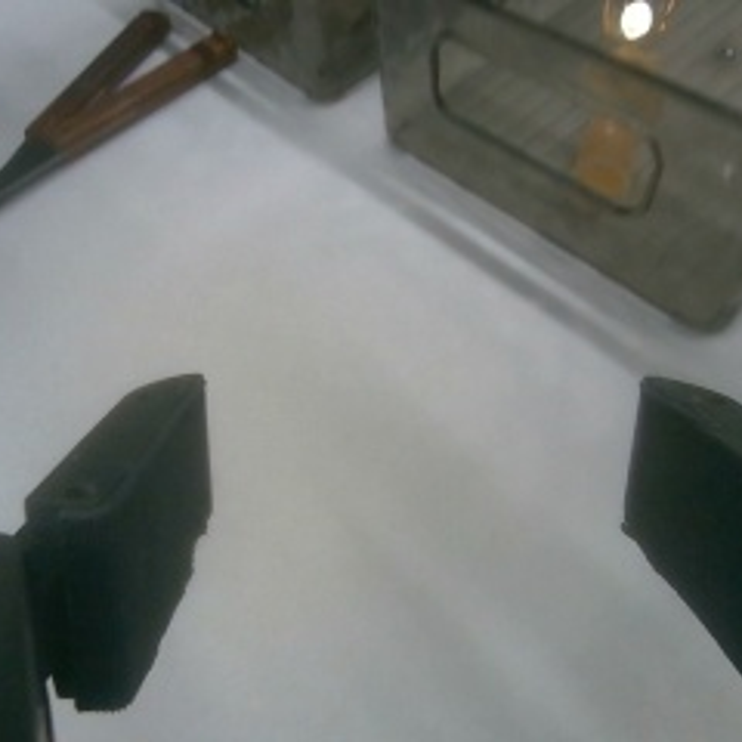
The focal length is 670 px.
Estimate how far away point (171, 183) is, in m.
0.279
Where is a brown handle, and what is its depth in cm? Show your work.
Location: (119, 109)
Edge pixels: (52, 144), (234, 45)
Size in the image = √((234 − 52)² + (144 − 45)²) = 207 px
Physical size ≈ 9.5 cm
Depth = focal length × physical size ÷ size in the image = 670 × 9.5 ÷ 207 = 30.7 cm
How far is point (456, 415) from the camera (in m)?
0.209
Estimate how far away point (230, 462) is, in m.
0.209
